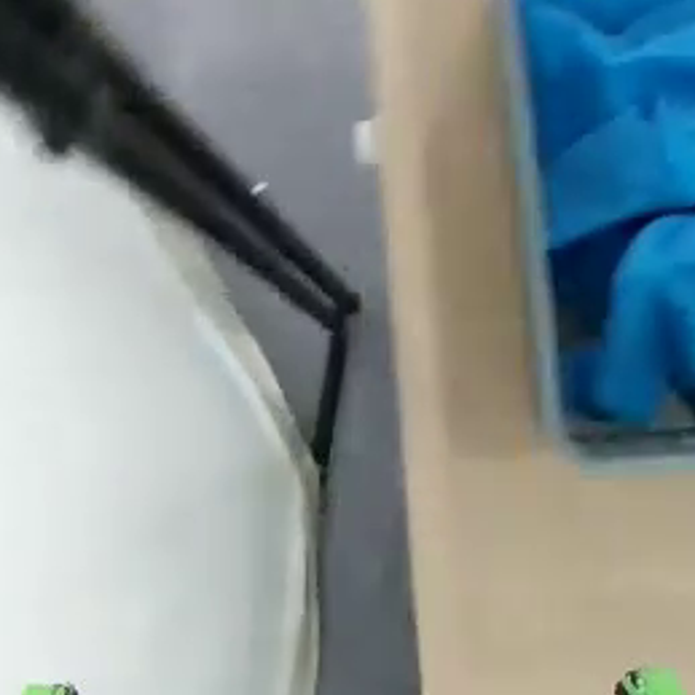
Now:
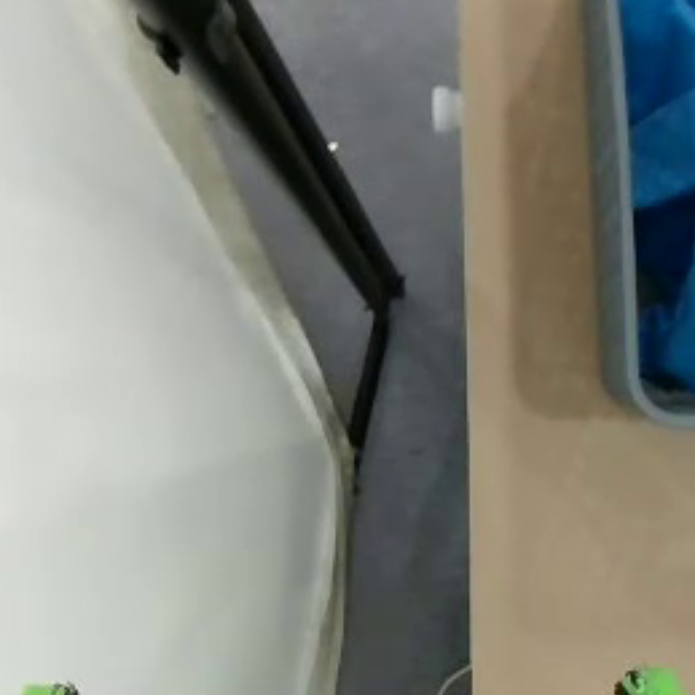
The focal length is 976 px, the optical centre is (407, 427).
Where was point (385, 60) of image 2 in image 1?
[329, 74]
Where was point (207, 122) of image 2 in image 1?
hidden
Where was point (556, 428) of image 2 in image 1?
[490, 466]
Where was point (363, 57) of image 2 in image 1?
[307, 73]
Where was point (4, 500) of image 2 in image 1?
out of view
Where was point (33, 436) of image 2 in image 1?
out of view
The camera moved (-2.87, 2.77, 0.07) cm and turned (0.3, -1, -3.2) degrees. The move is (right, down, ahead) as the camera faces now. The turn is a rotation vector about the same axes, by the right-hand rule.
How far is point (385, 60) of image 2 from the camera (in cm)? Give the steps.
Same point in image 1: (329, 74)
Lens distortion: too large to triangulate
Depth by eye ≈ 140.8 cm
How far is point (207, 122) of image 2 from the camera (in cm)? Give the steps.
Same point in image 1: hidden, so can't triangulate
Depth by eye ≈ 141.7 cm
